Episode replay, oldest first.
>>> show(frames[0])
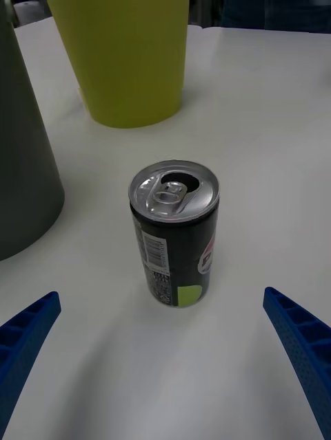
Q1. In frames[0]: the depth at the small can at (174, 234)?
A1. 14.6 cm

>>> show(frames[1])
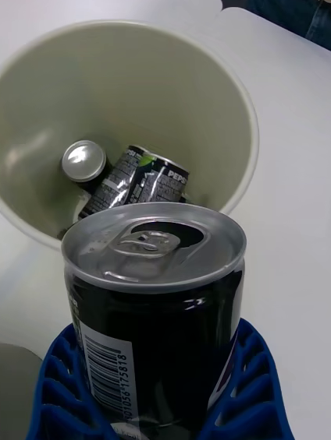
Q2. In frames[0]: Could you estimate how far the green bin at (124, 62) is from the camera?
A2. 33.4 cm

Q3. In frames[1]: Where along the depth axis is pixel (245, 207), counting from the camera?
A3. 45.7 cm

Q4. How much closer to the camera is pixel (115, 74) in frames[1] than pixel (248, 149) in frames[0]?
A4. 5.6 cm

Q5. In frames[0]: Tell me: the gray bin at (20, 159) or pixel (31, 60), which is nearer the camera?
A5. the gray bin at (20, 159)

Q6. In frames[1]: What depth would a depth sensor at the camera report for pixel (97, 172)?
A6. 34.5 cm

